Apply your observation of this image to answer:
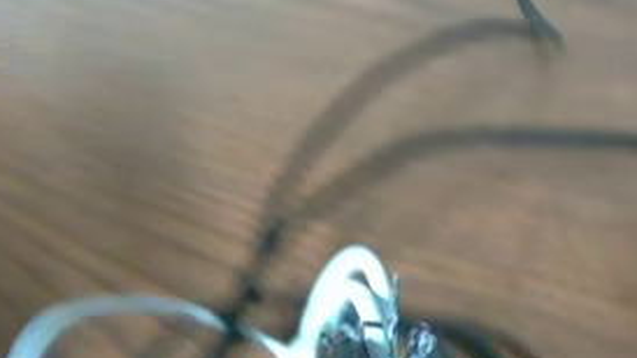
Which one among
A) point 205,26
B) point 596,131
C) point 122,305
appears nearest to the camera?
point 596,131

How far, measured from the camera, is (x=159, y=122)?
1.230 ft

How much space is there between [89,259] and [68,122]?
0.325 feet

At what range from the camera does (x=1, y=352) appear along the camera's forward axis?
312mm

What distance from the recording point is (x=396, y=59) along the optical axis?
1.153 ft

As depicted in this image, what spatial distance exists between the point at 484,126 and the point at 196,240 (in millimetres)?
128

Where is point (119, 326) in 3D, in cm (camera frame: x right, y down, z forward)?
(-7.6, 5.6, 30.1)

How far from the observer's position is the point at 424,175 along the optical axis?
0.301m

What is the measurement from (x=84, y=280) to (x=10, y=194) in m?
0.081

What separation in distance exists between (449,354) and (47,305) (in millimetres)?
169

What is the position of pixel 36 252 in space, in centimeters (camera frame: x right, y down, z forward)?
(-12.3, 3.2, 34.3)

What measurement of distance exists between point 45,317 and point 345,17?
0.198 metres

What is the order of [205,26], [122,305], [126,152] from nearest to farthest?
[122,305], [126,152], [205,26]

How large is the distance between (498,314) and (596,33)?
143 mm

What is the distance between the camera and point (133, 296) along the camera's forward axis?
0.309 metres

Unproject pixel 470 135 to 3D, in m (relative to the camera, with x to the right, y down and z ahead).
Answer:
(0.063, -0.018, 0.306)

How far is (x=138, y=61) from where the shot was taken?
0.416 meters

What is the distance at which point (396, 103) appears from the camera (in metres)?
0.332

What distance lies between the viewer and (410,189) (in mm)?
298

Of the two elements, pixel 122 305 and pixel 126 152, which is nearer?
pixel 122 305

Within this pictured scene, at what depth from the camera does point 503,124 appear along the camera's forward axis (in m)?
0.304

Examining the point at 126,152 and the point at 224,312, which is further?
the point at 126,152

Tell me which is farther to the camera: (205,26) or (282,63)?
(205,26)
